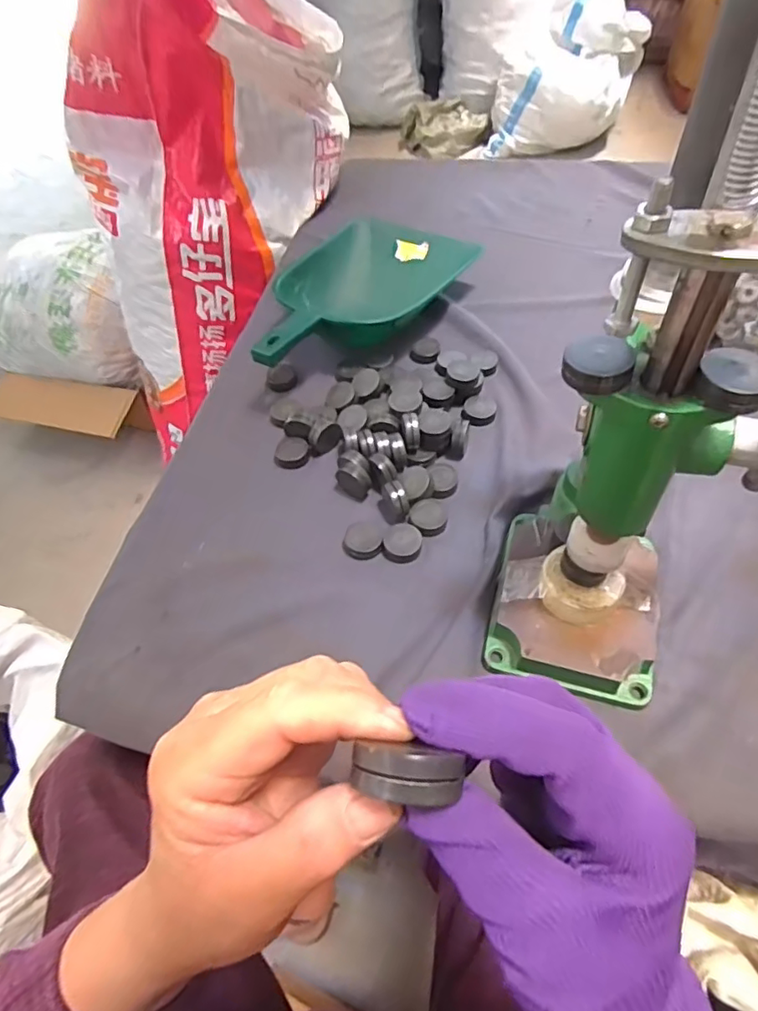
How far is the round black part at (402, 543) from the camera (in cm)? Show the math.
Edge pixels: (382, 543), (422, 543)
Actual size: about 3.5 cm
Size in the image = 422 - 382 = 40 px
Focal length: about 570 px
Depth = focal length * actual size / size in the image = 570 * 3.5 / 40 = 49.9 cm
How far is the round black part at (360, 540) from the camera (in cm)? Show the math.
Edge pixels: (342, 540), (382, 540)
Actual size: about 3.4 cm
Size in the image = 382 - 342 = 40 px
Depth = focal length * actual size / size in the image = 570 * 3.4 / 40 = 48.5 cm
